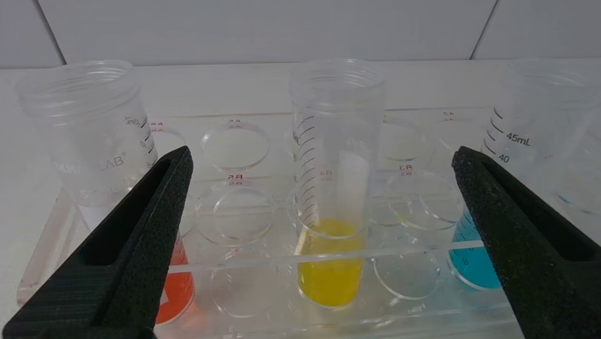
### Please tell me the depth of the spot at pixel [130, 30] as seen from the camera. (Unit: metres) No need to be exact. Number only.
0.33

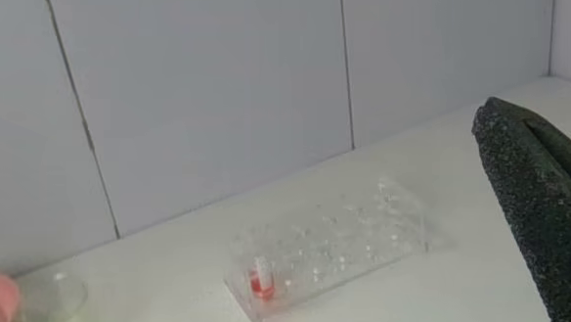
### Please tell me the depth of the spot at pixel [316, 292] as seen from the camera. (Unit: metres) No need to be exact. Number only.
0.77

